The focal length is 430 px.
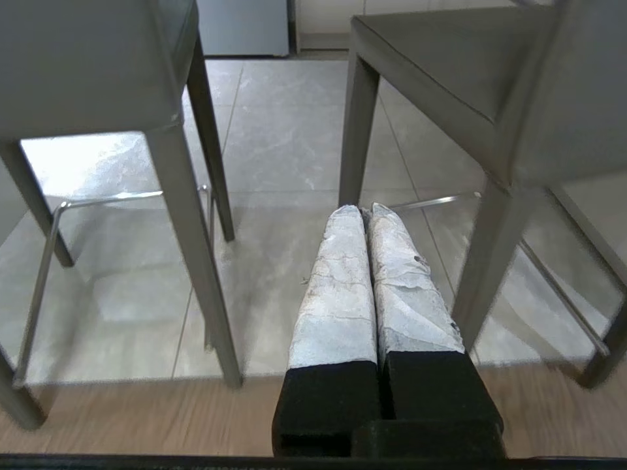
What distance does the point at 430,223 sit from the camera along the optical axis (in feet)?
3.745

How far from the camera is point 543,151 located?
348 mm

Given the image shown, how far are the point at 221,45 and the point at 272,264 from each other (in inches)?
55.49

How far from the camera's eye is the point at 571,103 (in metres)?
0.322

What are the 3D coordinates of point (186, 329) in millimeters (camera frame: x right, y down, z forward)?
(-263, 196, 884)

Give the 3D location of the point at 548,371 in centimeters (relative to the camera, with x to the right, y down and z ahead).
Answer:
(46.1, 26.7, 80.7)

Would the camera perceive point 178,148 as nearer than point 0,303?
Yes

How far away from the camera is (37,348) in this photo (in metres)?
0.848

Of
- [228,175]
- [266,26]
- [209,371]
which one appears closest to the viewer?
[209,371]

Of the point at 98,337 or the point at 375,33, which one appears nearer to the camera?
the point at 375,33

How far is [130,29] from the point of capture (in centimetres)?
38.2

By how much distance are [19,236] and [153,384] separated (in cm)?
61.4

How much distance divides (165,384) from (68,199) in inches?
28.03

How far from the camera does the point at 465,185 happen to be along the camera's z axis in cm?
127.6

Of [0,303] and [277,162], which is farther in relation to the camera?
[277,162]

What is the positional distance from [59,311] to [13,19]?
0.712 meters

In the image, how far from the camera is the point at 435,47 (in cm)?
52.4

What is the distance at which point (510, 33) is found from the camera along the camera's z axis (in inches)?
22.14

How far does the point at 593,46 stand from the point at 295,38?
200.1 cm

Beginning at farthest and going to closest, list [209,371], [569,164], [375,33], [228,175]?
1. [228,175]
2. [209,371]
3. [375,33]
4. [569,164]

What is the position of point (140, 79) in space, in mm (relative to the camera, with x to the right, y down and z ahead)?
(-166, -150, 412)

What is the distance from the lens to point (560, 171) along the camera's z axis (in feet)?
1.215

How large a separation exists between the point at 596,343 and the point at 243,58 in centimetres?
190.5
